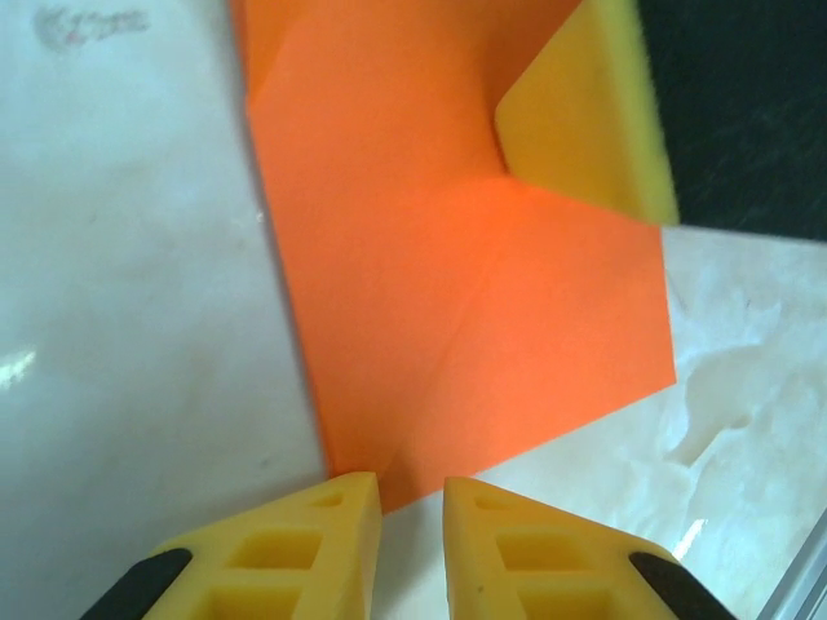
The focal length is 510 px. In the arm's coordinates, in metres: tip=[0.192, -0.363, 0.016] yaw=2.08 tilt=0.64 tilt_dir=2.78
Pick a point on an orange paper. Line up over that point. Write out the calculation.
Orange paper: at (481, 313)
Where the gripper would land: (399, 492)
Error right in the image ≈ 0.018 m
Error up in the image ≈ 0.034 m
Image right, in the arm's axes = (cos(yaw), sin(yaw)) = (cos(2.08), sin(2.08)) = (-0.487, 0.873)
Image up, in the arm's axes = (-sin(yaw), cos(yaw)) = (-0.873, -0.487)
Move = error right × image right + error up × image up = 0.018 × (-0.487, 0.873) + 0.034 × (-0.873, -0.487) = (-0.038, -0.001) m
New position = tip + move = (0.192, -0.363) + (-0.038, -0.001) = (0.154, -0.364) m
Length of the move = √((-0.038)² + (-0.001)²) = 0.038 m
Lined up already (within 0.02 m)? 0.038 ≥ 0.02, so no
